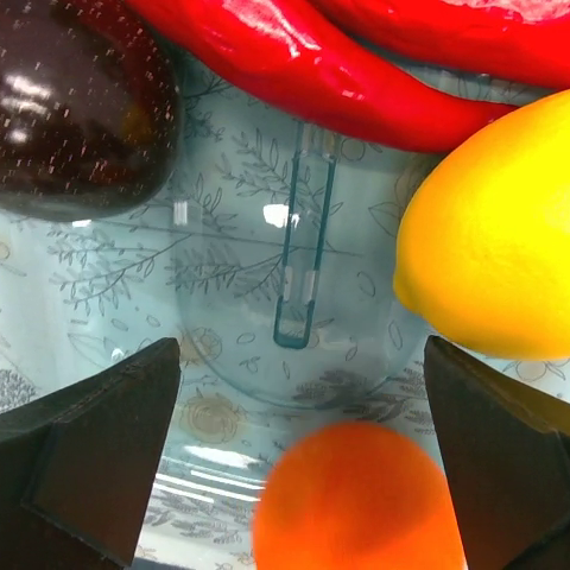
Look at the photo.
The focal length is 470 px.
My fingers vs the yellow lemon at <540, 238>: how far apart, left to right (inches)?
Right by 2.1 inches.

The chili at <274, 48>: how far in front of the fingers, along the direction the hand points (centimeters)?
Around 3.2 centimeters.

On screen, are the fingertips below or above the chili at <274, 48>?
Below.

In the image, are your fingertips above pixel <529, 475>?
Yes.

